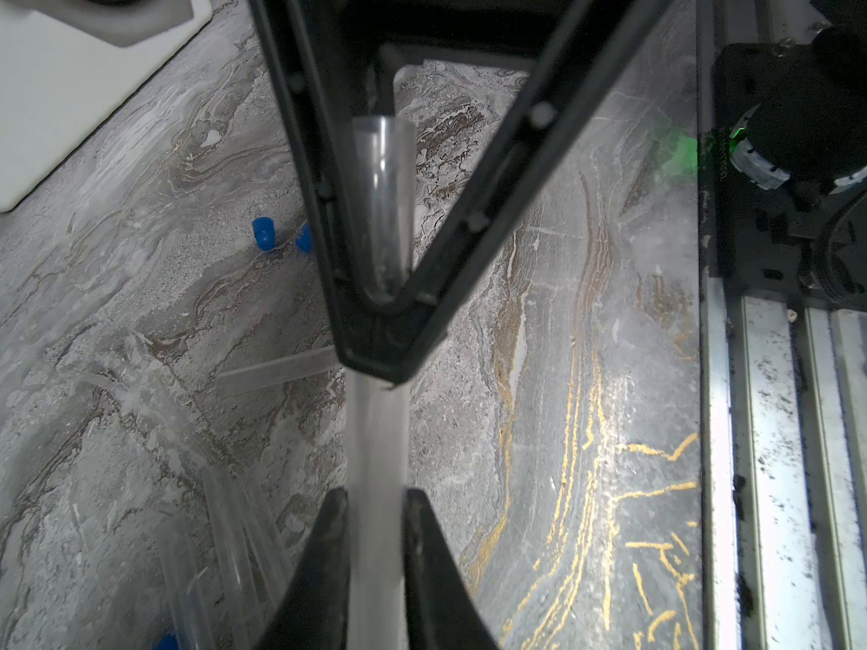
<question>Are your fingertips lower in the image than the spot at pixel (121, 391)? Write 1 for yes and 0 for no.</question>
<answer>1</answer>
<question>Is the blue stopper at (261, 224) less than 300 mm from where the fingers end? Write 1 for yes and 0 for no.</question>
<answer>1</answer>
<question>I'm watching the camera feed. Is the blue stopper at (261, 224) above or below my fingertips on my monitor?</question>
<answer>above</answer>
